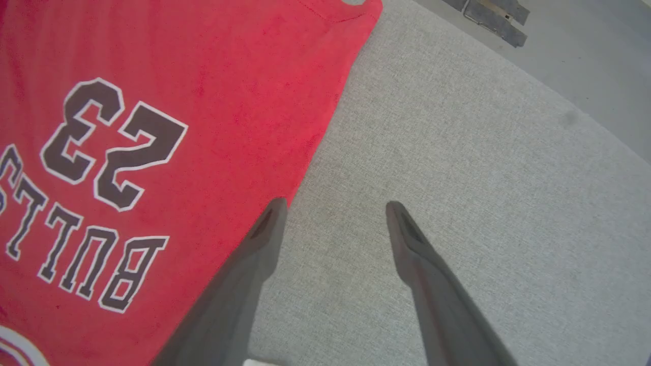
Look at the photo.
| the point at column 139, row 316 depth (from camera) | 19 centimetres |
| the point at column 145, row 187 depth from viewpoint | 19 centimetres |
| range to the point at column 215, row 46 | 20 centimetres |
